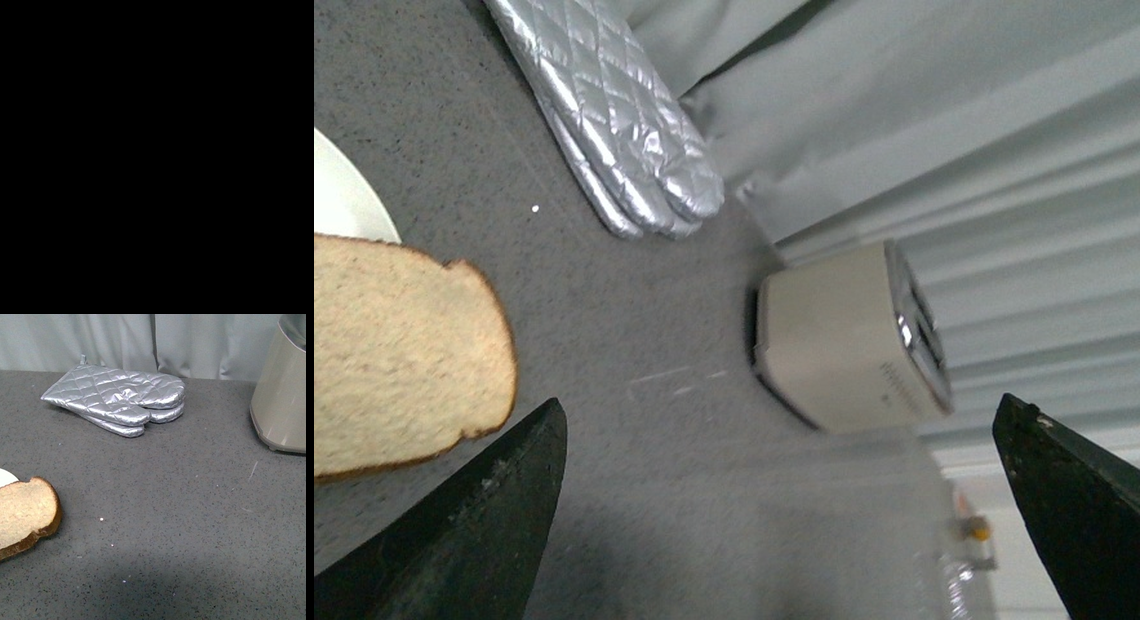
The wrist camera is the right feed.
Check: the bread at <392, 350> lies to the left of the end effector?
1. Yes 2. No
1
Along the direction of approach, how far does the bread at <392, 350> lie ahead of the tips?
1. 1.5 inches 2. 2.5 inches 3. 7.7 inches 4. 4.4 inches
4
